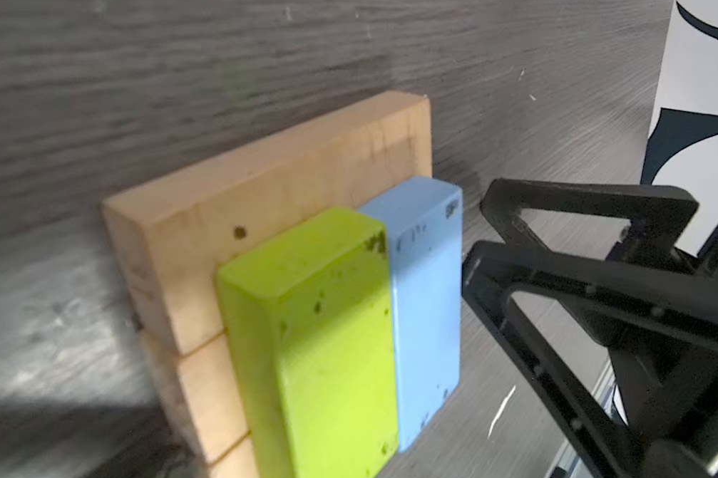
Question: If the image were rotated 90 degrees counterclockwise, would the lime green block at pixel (310, 369) be above or below the light blue block at pixel (426, 301)?
Answer: below

Question: With a barrier placed midway between the lime green block at pixel (310, 369) and the light blue block at pixel (426, 301), which side of it in the image, right or left, would the arm reach to grab the light blue block at pixel (426, 301)?
Answer: right

